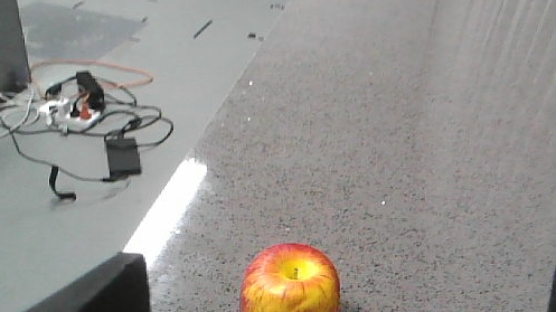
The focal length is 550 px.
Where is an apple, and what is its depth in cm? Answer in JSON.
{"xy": [290, 286], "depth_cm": 37.9}
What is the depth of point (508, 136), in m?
0.743
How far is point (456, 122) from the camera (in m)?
0.755
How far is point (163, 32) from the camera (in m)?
2.930
